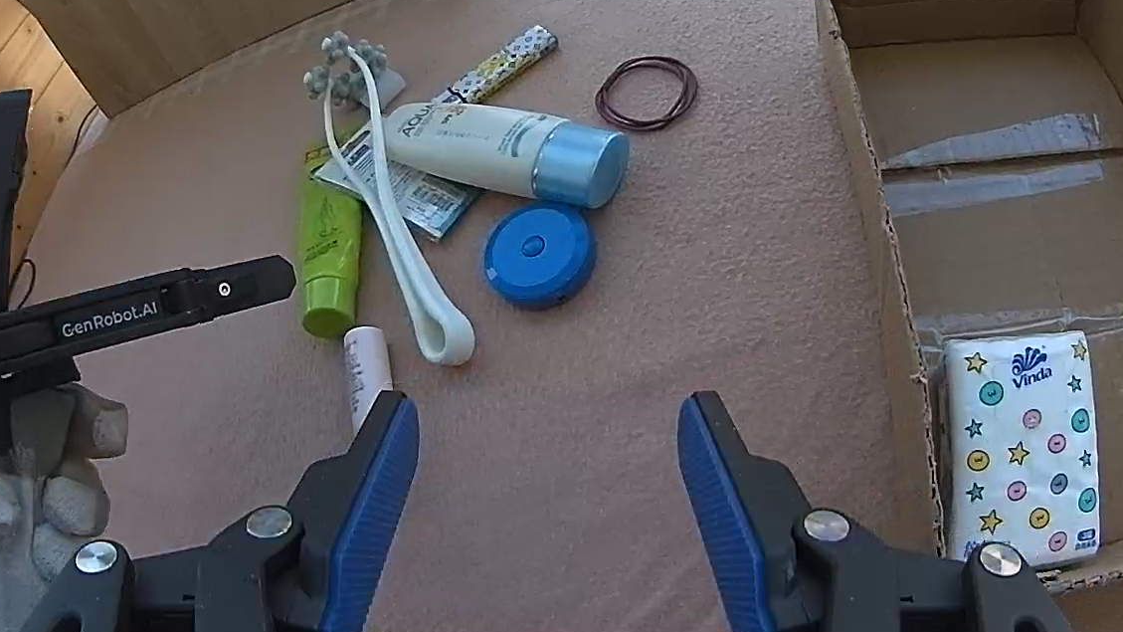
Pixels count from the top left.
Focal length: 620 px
Input: How wide does the blue cap located at x=539, y=263 measure?
(a) 30 millimetres
(b) 50 millimetres
(c) 85 millimetres
(d) 18 millimetres
Output: (b)
Input: Give me the depth of the cardboard box located at x=1052, y=164.
(a) 200 millimetres
(b) 91 millimetres
(c) 437 millimetres
Output: (a)
Input: What's the camera depth reading for the blue cap located at x=539, y=263?
(a) 264 millimetres
(b) 138 millimetres
Output: (a)
